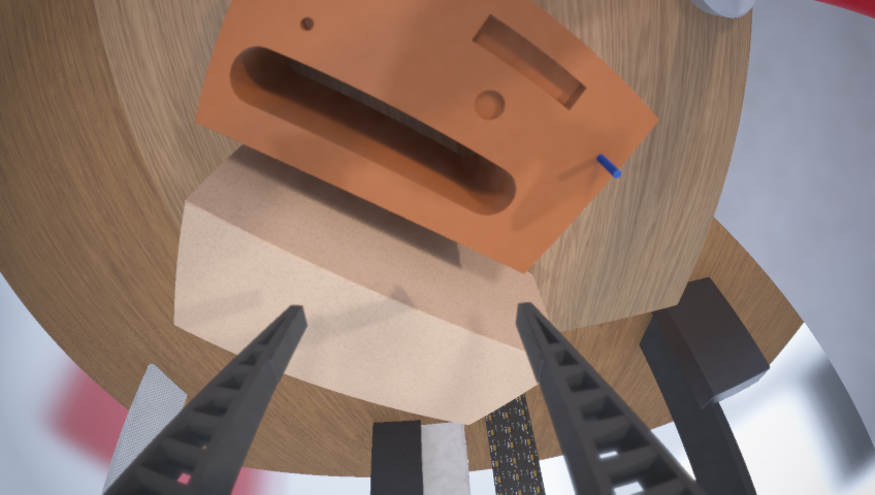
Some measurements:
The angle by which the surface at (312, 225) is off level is 90 degrees.
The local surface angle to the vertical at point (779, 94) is 0 degrees.
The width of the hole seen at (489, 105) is 0.5 inches.
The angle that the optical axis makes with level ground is 52 degrees.
